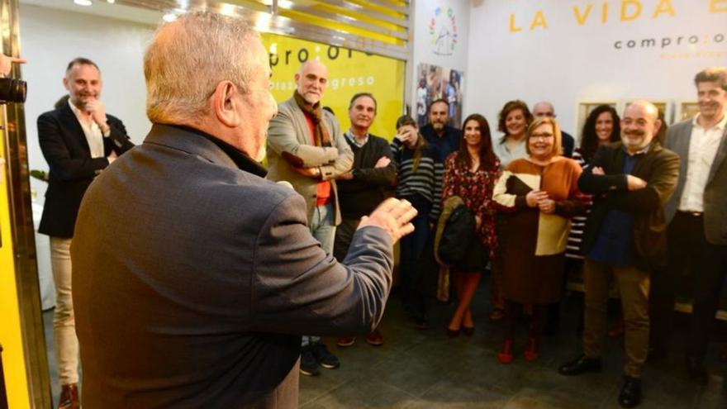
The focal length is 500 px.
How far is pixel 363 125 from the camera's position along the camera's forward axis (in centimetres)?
354

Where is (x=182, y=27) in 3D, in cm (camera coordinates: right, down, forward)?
(-33, -32, 91)

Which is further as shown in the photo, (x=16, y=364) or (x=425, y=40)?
(x=425, y=40)

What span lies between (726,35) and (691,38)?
24 cm

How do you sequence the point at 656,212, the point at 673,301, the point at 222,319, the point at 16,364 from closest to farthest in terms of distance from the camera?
1. the point at 222,319
2. the point at 16,364
3. the point at 656,212
4. the point at 673,301

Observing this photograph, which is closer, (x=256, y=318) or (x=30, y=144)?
(x=256, y=318)

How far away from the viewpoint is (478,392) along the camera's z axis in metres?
2.87

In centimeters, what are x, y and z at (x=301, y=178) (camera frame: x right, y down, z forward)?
(-36, -15, 293)

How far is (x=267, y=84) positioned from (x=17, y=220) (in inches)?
70.3

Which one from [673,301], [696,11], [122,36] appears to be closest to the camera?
[673,301]

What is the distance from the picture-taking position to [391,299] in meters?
4.43

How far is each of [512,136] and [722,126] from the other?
55.8 inches

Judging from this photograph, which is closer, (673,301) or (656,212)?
(656,212)

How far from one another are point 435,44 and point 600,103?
1.63 metres

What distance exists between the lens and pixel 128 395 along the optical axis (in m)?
0.90

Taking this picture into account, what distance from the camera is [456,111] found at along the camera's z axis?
17.3ft

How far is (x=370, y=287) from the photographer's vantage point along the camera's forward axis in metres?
0.97

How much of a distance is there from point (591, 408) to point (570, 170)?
4.49ft

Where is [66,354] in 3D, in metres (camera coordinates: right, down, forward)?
(-1.48, 0.75, 2.48)

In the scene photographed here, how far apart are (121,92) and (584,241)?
465 centimetres

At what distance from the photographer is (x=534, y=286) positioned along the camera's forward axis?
10.2 ft

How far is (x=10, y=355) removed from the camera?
2.18 m

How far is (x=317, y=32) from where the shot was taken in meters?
3.65
